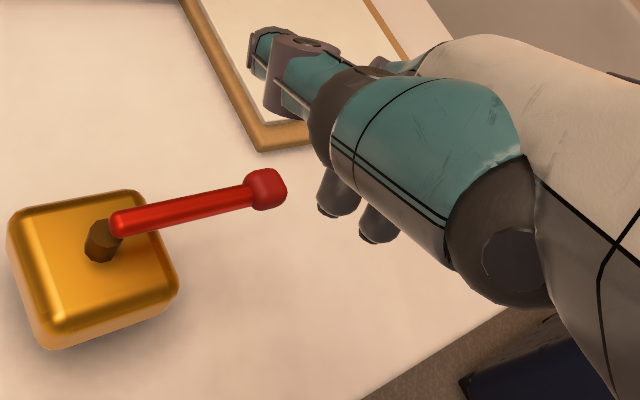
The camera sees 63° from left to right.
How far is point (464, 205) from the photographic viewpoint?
0.098 m

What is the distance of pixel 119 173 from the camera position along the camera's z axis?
15.99 inches

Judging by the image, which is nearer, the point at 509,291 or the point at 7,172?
the point at 509,291

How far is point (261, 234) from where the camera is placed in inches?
17.38

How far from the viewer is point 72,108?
1.362 feet

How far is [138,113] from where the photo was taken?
0.443 m

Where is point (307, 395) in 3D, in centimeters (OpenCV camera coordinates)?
(-0.9, 14.5, 38.8)

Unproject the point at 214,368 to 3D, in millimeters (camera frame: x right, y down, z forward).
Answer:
(-74, 118, 365)

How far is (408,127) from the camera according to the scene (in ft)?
0.363

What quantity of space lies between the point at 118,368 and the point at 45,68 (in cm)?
24.9

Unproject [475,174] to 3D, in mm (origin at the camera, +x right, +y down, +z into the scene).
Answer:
(29, -5, 97)

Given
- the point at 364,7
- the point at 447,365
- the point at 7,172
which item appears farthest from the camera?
the point at 447,365

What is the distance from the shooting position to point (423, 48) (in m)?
0.736

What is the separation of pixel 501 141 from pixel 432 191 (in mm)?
16

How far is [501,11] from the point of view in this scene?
1860 mm

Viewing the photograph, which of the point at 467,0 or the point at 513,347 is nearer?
the point at 513,347

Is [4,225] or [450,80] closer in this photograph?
[450,80]

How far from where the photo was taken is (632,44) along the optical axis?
157.3 cm

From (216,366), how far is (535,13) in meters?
1.783

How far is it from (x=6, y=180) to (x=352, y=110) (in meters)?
0.325

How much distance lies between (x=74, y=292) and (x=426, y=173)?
0.239m

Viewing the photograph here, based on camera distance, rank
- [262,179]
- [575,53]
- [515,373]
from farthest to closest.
[575,53] → [515,373] → [262,179]

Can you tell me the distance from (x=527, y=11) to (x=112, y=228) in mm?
1844
